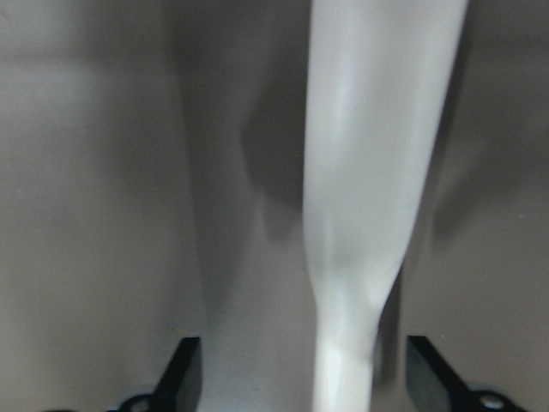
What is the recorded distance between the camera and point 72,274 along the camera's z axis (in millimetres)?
226

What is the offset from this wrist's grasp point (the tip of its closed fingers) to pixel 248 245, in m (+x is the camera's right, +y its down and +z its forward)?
(-0.028, -0.037, 0.053)

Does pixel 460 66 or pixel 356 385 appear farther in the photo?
pixel 356 385

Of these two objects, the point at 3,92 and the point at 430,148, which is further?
the point at 3,92

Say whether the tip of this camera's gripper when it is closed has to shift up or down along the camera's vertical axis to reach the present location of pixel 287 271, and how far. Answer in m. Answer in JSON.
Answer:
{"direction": "up", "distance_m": 0.022}

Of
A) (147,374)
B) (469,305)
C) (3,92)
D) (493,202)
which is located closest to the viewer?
(3,92)

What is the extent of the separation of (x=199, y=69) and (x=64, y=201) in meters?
0.10

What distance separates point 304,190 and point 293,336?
0.383ft

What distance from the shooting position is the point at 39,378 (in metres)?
0.27

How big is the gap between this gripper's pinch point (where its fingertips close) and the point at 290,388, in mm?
127

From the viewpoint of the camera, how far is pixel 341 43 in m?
0.13

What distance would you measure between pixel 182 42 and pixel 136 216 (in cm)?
9.1

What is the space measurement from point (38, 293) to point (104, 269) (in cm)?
4.7

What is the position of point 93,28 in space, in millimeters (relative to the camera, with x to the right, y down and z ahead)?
(-75, -73, 163)

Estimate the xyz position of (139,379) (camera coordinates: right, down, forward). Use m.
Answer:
(-0.092, 0.116, 0.267)

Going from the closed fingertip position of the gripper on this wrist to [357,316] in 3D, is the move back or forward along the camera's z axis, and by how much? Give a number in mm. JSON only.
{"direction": "forward", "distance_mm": 20}

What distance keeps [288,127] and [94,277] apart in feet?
0.46

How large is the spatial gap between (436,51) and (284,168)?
8.3 centimetres

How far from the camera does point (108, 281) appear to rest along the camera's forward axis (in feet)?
0.75

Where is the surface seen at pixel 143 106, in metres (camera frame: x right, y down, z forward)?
(-0.060, -0.045, 0.178)

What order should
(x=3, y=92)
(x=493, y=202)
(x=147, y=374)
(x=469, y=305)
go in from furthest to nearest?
(x=147, y=374), (x=469, y=305), (x=493, y=202), (x=3, y=92)

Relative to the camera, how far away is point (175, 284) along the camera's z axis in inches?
8.97

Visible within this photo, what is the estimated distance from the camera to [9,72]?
172mm

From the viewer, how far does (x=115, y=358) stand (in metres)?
0.26

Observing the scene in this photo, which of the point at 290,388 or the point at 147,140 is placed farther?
the point at 290,388

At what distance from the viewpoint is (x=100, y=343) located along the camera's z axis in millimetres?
252

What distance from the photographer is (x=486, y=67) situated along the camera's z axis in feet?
0.55
